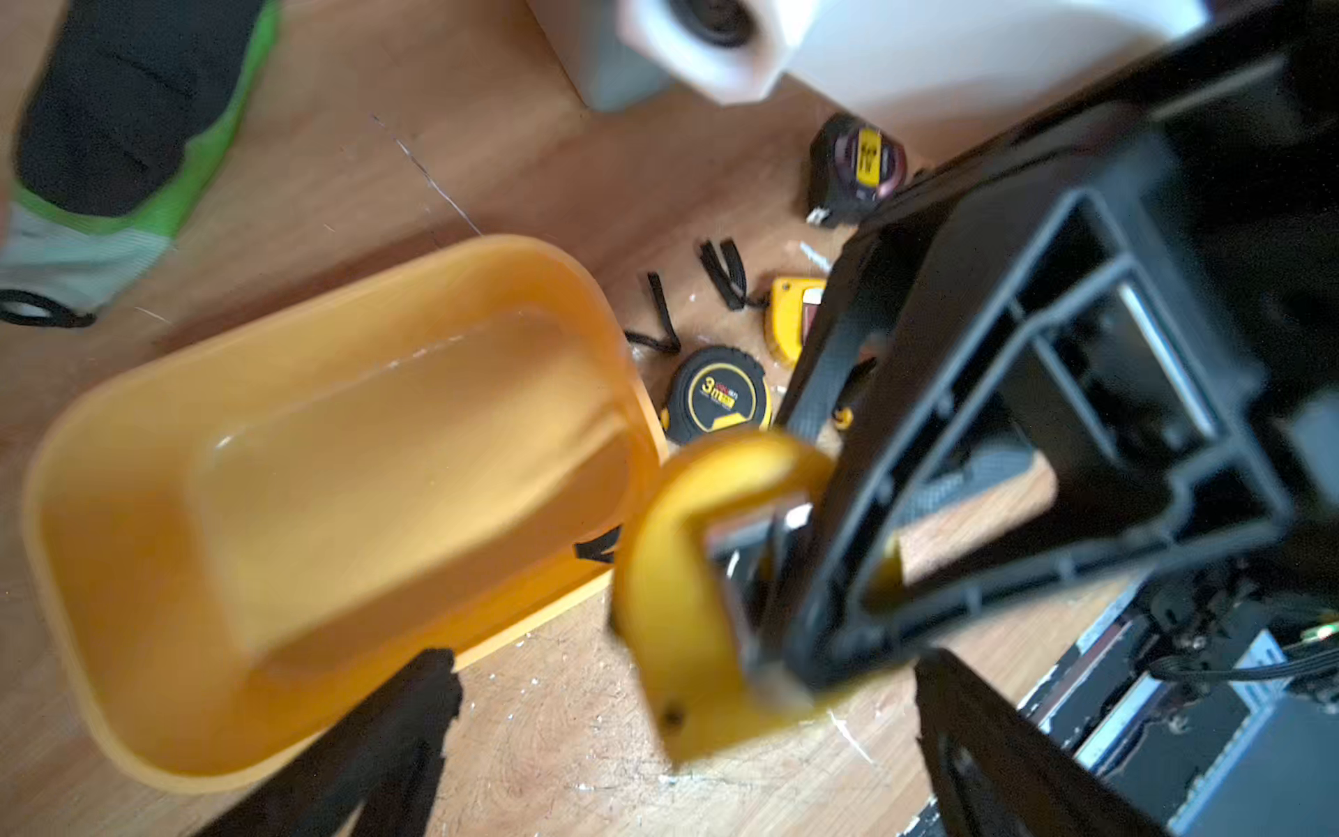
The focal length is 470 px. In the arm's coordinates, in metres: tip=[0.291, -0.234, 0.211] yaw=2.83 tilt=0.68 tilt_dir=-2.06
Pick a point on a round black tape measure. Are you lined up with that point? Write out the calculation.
Round black tape measure: pixel (718, 388)
Going straight down, the gripper lands at: (673, 673)
Error right in the image ≈ 0.048 m
Error up in the image ≈ 0.095 m
Image right, in the arm's axes = (cos(yaw), sin(yaw)) = (cos(2.83), sin(2.83)) = (-0.952, 0.307)
Image up, in the arm's axes = (-sin(yaw), cos(yaw)) = (-0.307, -0.952)
Move = error right × image right + error up × image up = 0.048 × (-0.952, 0.307) + 0.095 × (-0.307, -0.952) = (-0.075, -0.076) m
Target = tip + move = (0.291, -0.234) + (-0.075, -0.076) = (0.216, -0.310) m
Length of the move = √((-0.075)² + (-0.076)²) = 0.107 m
Lined up (within 0.02 m)? 0.107 ≥ 0.02, so no
